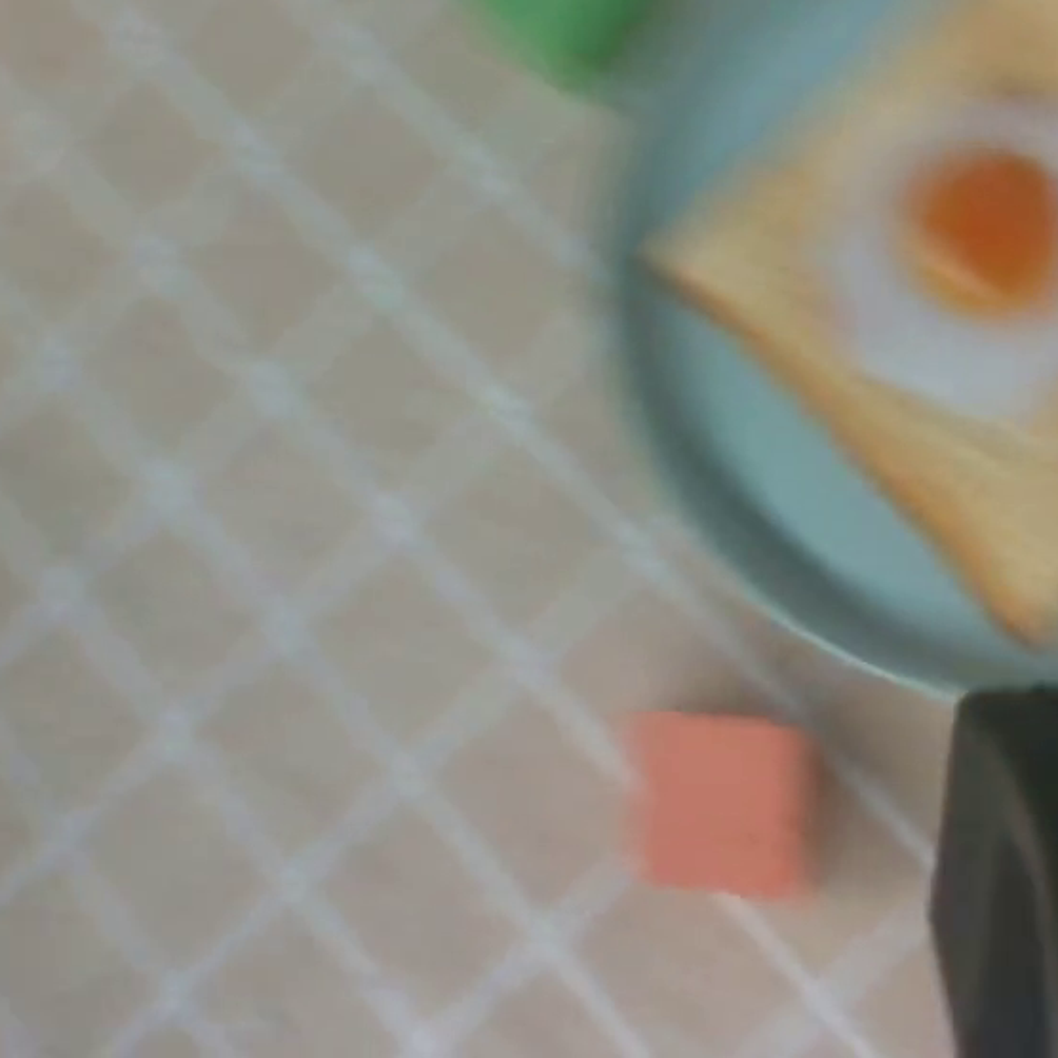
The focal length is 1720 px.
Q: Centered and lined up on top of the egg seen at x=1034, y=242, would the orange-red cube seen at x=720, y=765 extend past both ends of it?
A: No
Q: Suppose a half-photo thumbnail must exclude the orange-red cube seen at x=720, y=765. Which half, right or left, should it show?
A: Left
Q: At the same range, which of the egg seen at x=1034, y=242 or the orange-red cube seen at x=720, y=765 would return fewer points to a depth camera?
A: The orange-red cube
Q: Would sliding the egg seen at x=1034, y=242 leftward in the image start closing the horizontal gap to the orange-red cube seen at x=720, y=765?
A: Yes
